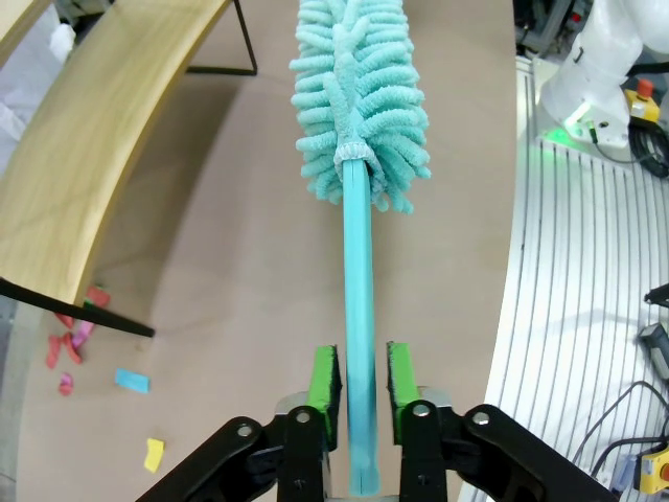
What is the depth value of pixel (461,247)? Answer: It's 0.440 meters away.
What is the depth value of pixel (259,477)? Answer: It's 0.093 meters away.
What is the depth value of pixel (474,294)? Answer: It's 0.423 meters away.
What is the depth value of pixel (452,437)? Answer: It's 0.097 meters away.
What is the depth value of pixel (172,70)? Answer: It's 0.333 meters away.
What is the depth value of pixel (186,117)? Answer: It's 0.510 meters away.
